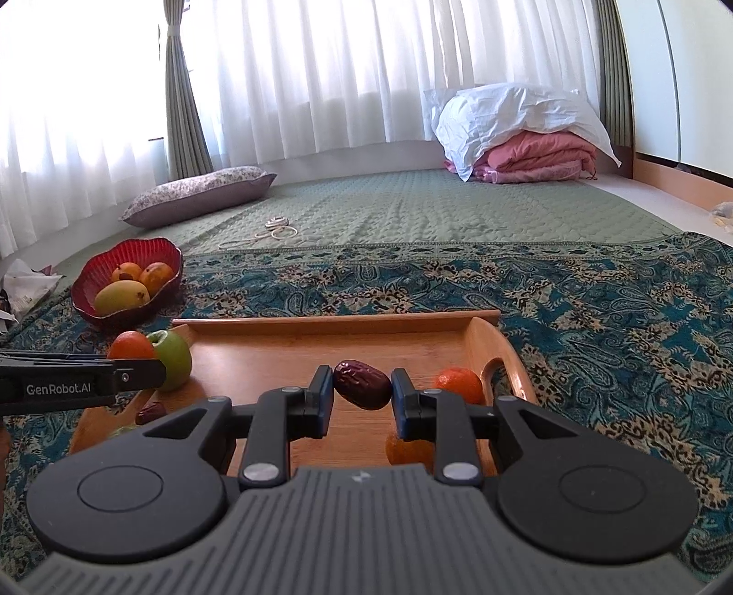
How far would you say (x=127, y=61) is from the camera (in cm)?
115.6

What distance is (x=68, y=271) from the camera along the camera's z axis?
79.0cm

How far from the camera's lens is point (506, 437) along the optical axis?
0.073m

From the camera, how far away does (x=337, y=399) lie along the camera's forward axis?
26.6cm

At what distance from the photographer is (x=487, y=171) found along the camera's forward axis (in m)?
1.163

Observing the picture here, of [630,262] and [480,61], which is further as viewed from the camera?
[480,61]

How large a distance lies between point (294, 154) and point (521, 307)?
4.993 feet

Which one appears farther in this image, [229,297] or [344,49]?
[344,49]

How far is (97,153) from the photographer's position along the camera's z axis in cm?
105.6

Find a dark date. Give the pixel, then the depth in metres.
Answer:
[362, 383], 0.133 metres

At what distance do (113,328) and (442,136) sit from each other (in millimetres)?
1379

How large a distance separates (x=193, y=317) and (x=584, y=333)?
1.584 ft

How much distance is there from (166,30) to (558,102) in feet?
6.387

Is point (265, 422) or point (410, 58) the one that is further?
point (410, 58)

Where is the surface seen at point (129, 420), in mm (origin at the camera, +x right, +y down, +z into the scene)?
(-216, 120, 249)

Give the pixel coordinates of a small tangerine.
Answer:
(459,383)

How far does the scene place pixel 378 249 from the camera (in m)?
0.602

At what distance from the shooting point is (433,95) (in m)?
1.362

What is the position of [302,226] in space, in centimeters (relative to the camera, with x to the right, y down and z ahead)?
(-14.6, -16.1, 82.4)
